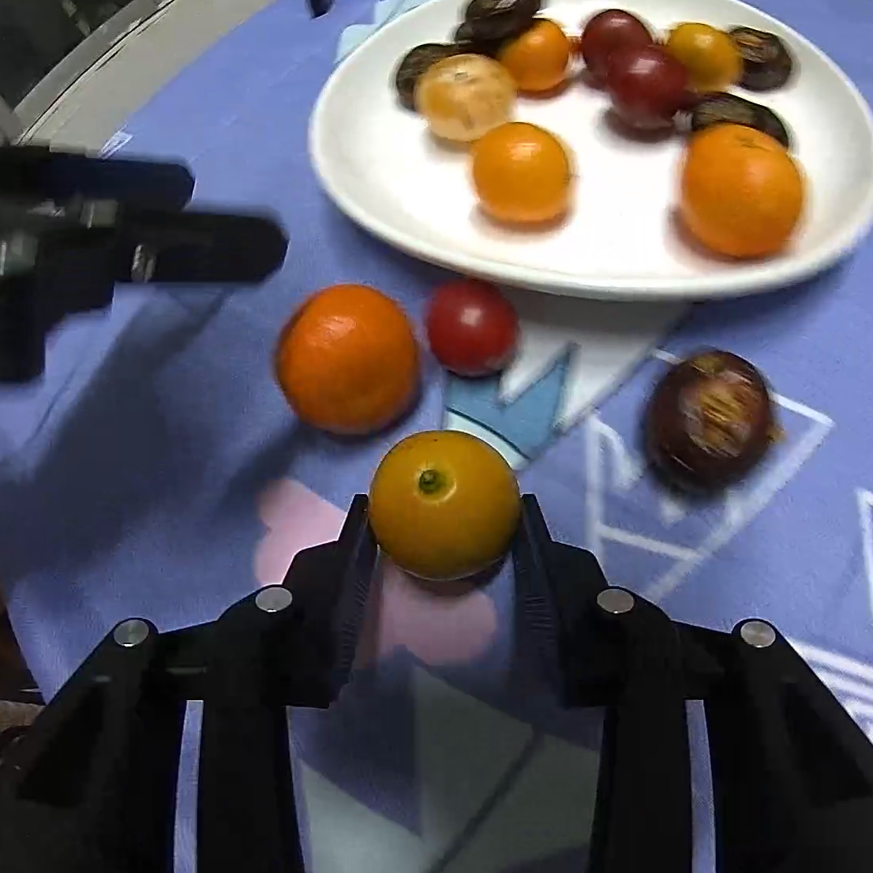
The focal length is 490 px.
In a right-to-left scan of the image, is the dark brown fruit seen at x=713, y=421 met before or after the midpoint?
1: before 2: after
1
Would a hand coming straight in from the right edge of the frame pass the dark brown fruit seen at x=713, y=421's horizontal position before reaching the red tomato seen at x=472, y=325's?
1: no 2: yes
2
